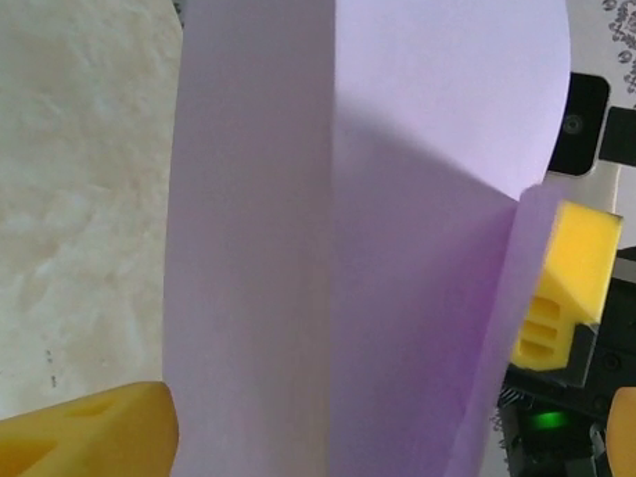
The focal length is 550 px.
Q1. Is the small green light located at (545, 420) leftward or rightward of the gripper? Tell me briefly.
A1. Right, I think.

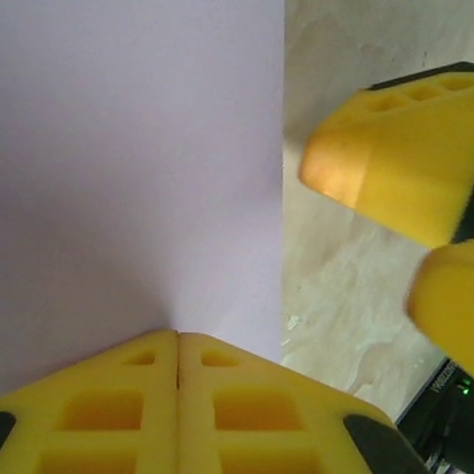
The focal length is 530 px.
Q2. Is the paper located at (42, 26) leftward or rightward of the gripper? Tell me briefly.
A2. Left, I think.

